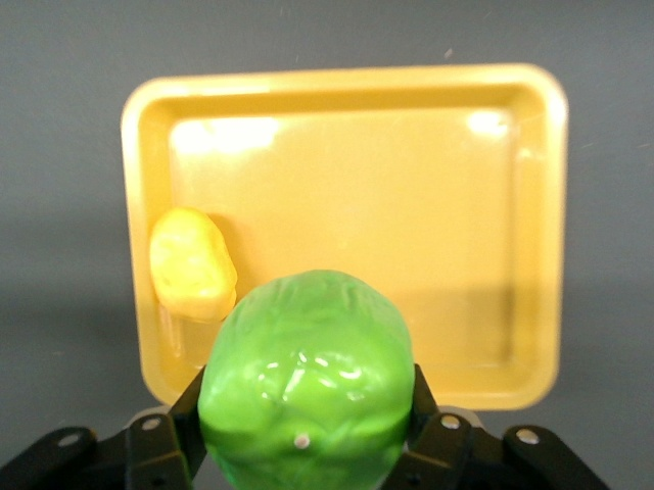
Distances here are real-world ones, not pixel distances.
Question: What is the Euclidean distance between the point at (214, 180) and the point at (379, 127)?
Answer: 14.3 centimetres.

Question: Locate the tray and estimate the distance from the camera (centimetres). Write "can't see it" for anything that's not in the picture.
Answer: (408, 205), 32.5 centimetres

